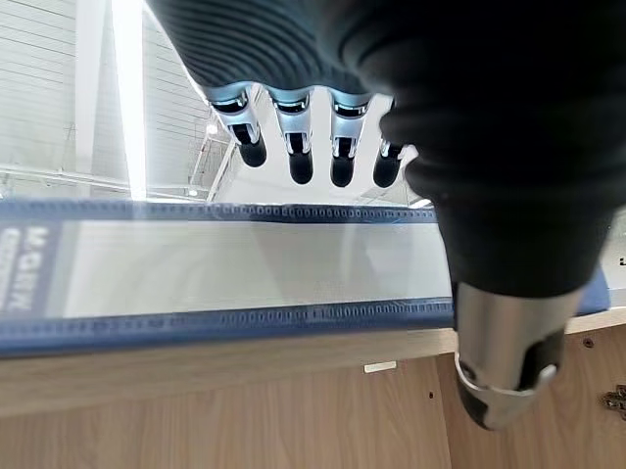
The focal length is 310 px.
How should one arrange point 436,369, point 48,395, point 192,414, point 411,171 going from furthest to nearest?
point 436,369, point 192,414, point 48,395, point 411,171

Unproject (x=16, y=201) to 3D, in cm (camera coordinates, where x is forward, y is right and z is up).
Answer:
(8.2, -7.6, 0.8)

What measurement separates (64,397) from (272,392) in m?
0.39

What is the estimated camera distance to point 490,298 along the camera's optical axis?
0.07m

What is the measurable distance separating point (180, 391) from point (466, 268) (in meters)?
0.10

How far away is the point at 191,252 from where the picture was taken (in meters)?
0.09

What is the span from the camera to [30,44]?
1.53 metres

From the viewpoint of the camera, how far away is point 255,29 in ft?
0.25

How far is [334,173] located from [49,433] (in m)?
0.42

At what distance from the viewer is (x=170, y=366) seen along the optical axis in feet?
0.36

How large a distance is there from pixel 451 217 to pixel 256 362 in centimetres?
9.5

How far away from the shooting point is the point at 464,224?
0.06m

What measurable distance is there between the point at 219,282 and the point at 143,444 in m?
0.41

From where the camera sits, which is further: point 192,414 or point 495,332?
point 192,414

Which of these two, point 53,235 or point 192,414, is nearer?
point 53,235

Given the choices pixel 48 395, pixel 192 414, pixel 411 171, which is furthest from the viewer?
pixel 192 414

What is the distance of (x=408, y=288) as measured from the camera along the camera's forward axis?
10.3cm

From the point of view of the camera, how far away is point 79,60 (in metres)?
1.60

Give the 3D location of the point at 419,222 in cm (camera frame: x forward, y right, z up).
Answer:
(11.6, 4.0, 0.4)

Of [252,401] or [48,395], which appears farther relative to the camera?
[252,401]

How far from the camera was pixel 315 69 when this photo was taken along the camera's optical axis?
0.295 ft

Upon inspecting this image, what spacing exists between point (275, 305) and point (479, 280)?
5.3 cm

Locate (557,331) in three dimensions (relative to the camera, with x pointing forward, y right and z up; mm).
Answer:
(69, 56, -22)
